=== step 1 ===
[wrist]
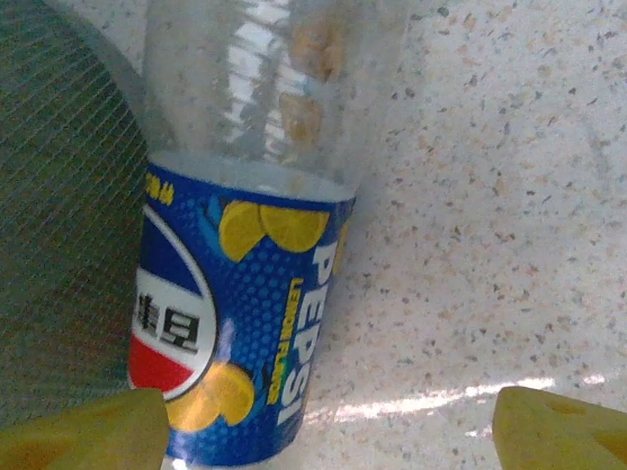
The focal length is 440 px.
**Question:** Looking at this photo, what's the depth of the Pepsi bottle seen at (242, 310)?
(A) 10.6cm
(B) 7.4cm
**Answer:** (A)

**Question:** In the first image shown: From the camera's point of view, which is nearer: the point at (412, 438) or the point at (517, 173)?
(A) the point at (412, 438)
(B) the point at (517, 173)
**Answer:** (B)

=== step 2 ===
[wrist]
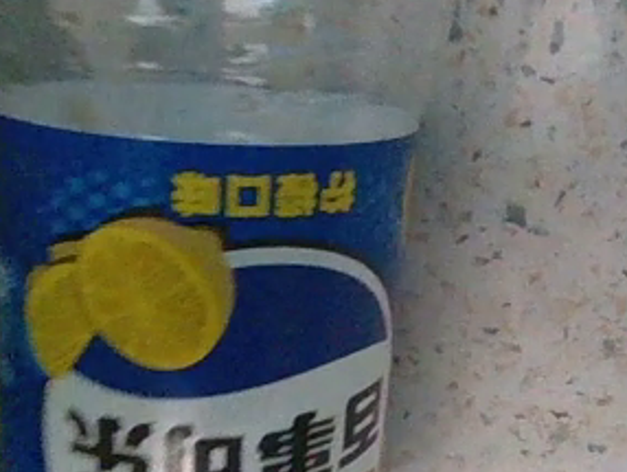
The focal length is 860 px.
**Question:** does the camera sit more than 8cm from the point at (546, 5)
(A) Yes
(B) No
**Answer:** (A)

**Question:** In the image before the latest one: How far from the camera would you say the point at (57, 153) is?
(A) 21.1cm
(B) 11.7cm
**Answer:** (B)

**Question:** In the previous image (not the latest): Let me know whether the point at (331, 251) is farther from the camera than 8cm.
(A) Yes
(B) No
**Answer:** (A)

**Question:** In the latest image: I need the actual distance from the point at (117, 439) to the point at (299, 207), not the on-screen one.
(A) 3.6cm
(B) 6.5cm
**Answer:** (A)

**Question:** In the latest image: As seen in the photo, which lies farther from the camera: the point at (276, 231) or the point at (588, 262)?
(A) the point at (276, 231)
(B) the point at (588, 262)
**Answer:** (B)

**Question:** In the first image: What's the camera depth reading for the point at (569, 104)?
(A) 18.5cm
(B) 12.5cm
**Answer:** (B)

